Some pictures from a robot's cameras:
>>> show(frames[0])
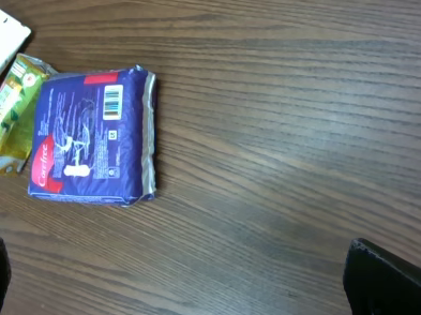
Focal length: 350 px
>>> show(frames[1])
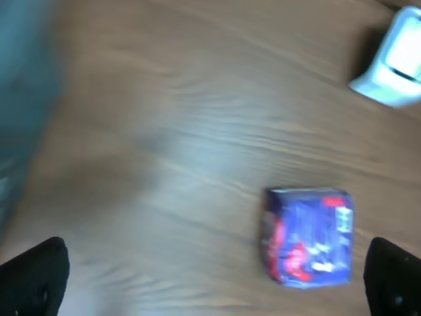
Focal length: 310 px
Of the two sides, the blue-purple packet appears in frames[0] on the left.
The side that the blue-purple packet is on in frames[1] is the right.
